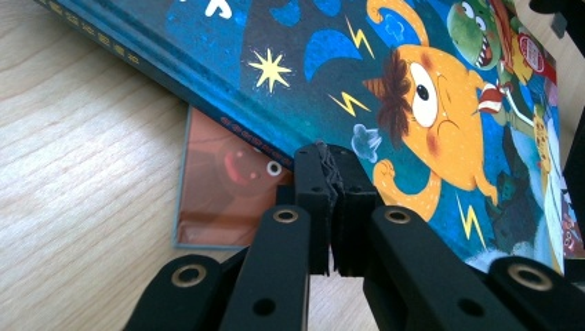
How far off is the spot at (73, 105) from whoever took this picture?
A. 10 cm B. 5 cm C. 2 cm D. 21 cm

A

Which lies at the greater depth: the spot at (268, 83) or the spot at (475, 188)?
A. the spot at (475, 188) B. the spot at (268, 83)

A

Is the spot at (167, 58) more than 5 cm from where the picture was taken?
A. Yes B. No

A

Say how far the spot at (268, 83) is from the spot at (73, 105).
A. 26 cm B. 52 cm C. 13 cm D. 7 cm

D

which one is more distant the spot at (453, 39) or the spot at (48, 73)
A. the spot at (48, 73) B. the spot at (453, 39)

B

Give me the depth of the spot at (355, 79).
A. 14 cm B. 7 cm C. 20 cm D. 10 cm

A

